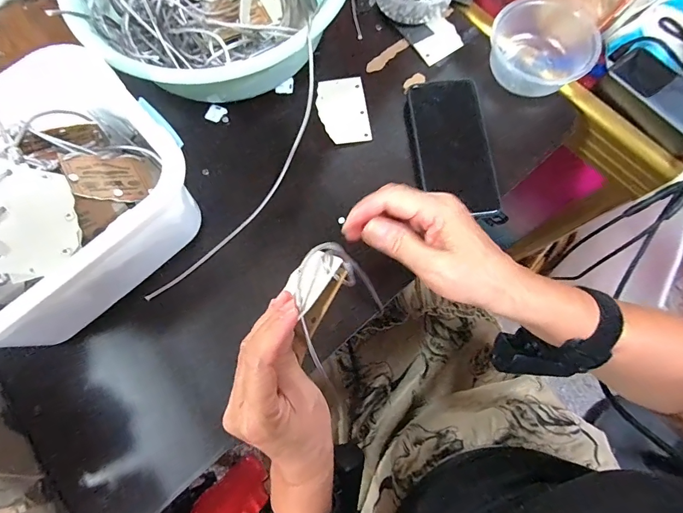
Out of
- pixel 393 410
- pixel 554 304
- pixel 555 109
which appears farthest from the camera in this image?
pixel 393 410

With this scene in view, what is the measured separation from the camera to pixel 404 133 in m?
0.44

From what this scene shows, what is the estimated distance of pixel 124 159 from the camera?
0.36 meters

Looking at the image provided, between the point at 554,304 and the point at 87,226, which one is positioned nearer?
the point at 554,304

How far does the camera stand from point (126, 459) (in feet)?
1.15

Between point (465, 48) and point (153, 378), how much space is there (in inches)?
20.29

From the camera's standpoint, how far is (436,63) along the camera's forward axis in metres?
0.47

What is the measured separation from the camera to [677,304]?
115.8 cm

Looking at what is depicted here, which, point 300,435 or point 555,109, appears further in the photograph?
point 555,109

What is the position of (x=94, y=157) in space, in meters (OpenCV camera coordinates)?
(-0.228, -0.090, 0.340)

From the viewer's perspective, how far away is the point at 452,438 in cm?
41.7

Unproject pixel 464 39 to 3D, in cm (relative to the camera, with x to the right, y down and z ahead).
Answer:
(14.8, -26.4, 47.5)

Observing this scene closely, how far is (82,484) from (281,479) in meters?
0.21

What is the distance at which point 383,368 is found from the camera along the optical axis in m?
0.53

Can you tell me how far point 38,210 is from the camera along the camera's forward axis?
0.29m

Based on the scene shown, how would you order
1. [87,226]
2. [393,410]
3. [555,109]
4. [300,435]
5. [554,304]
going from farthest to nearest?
[393,410] → [555,109] → [87,226] → [554,304] → [300,435]

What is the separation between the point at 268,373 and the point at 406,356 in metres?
0.34

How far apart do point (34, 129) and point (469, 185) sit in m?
0.41

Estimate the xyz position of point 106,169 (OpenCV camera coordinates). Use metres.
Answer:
(-0.218, -0.080, 0.342)

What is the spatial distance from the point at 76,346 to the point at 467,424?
43.2cm

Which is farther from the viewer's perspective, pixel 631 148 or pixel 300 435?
pixel 631 148

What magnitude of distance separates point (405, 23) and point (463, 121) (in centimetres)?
16.0

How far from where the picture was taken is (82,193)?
312 millimetres
